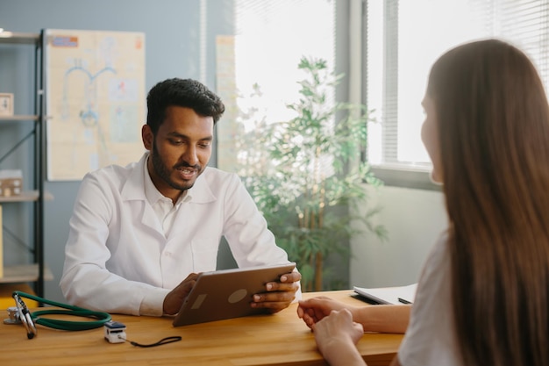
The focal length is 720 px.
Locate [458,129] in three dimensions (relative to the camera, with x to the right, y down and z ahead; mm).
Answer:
(265, -77, 1035)

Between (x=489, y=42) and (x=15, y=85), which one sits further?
(x=15, y=85)

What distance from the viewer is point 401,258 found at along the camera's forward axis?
407cm

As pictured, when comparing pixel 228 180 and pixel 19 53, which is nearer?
pixel 228 180

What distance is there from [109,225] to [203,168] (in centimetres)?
35

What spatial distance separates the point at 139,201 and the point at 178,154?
20 centimetres

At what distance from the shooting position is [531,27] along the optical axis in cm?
314

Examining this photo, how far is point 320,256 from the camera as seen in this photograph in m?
4.21

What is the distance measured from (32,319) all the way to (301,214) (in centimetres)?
259

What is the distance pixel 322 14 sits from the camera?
462 cm

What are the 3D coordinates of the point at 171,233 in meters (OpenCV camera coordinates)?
(-0.33, 0.16, 2.32)

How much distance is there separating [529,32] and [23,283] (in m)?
2.96

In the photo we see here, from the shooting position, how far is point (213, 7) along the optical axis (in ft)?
14.5

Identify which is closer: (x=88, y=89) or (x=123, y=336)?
(x=123, y=336)

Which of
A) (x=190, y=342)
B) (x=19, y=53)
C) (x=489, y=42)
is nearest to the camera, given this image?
(x=489, y=42)

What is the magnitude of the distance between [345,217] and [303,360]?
9.28 feet

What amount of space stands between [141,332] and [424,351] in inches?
30.5

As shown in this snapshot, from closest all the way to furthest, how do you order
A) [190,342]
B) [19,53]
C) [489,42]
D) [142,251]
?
[489,42]
[190,342]
[142,251]
[19,53]

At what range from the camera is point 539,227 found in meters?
1.01

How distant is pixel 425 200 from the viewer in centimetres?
381

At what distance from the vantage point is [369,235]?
443cm

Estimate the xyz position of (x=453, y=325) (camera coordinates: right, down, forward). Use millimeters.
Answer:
(260, 206, 1042)

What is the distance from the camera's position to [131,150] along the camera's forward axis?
427 centimetres
